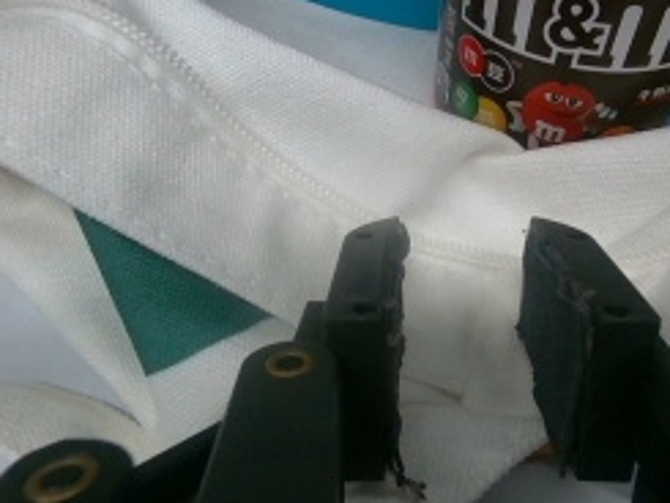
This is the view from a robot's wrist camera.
Work out how far pixel <397, 490> is from the camera's viewpoint. Reply in plain English.
Relative to the camera, pixel <397, 490> sits at a depth of 0.090 m.
Work out how far pixel <39, 143> is from the camera's viewpoint. Reply in plain English.
Relative to the camera, pixel <39, 143> sits at a depth of 0.103 m.
Work out how far pixel <250, 217> is from the camera's viewpoint. Reply in plain English.
Relative to the camera, pixel <250, 217> sits at a depth of 0.110 m.
